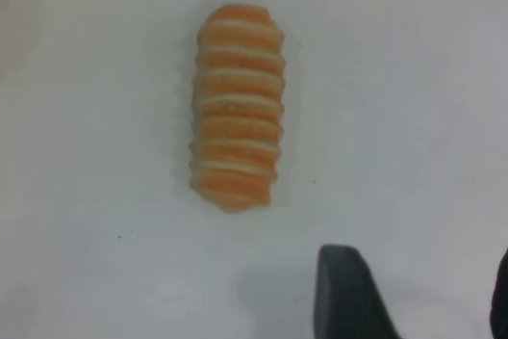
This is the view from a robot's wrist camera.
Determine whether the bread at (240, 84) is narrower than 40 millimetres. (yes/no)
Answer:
no
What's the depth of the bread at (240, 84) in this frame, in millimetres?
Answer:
The bread at (240, 84) has a depth from the camera of 396 millimetres.
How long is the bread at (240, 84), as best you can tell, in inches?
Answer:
The actual length of the bread at (240, 84) is close to 5.8 inches.
